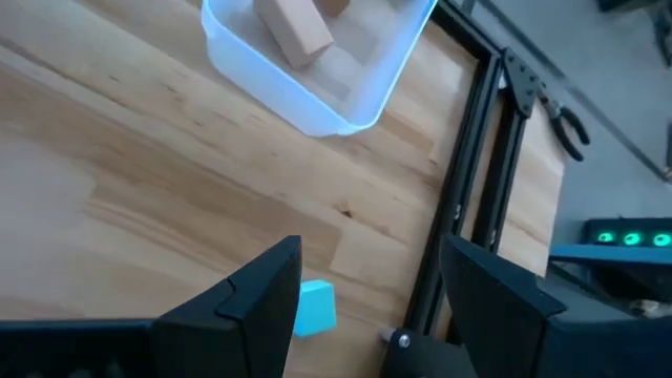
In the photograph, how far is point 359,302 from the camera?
29.1 centimetres

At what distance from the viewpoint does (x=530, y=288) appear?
0.068 m

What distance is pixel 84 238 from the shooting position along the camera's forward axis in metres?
0.204

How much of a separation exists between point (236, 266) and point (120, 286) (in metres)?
0.072

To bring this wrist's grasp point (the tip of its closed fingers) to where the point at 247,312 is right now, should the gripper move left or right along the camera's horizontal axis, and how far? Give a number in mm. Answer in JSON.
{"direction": "left", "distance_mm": 28}

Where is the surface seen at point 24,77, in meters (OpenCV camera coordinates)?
(-0.187, -0.066, 0.198)

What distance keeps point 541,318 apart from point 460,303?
0.106 feet

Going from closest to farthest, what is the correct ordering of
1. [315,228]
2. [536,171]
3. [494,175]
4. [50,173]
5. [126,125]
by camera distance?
[50,173] → [126,125] → [315,228] → [494,175] → [536,171]

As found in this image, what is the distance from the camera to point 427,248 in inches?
12.80

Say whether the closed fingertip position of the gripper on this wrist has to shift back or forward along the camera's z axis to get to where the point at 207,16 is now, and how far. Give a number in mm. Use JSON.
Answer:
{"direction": "forward", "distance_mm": 81}

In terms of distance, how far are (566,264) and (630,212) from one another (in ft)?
3.122

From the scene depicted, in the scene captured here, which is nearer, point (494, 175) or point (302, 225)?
point (302, 225)

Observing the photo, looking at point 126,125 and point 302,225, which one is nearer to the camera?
point 126,125

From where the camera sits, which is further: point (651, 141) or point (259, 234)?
point (651, 141)

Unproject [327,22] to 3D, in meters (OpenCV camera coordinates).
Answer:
(-0.014, -0.147, 0.297)

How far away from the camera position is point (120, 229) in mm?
213

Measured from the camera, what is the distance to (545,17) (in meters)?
2.198

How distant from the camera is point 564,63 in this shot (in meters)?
2.252

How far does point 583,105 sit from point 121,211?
283.2 cm

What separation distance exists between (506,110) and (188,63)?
0.329 m

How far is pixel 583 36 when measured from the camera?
2.411 meters

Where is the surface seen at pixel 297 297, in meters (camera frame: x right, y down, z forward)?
(-0.013, 0.031, 0.097)

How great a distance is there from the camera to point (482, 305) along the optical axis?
0.079m

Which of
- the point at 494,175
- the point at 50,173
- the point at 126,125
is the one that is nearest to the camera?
the point at 50,173

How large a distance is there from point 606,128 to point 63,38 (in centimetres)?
307.6

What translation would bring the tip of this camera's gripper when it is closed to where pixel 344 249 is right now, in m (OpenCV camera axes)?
(-0.009, 0.032, 0.180)

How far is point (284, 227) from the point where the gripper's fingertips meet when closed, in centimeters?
16.7
